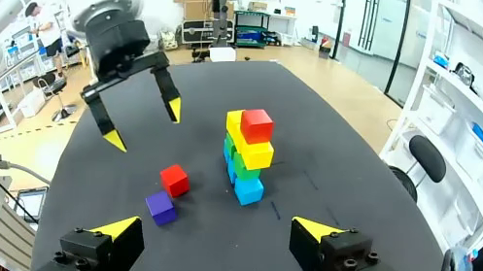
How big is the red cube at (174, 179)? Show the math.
True size: about 4.2 cm
Endpoints: (168, 167), (181, 193)
Size in pixels = sqrt((181 - 168)^2 + (193 - 167)^2) = 29 px
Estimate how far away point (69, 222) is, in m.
0.232
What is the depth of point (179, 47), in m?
3.442
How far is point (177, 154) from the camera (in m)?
0.353
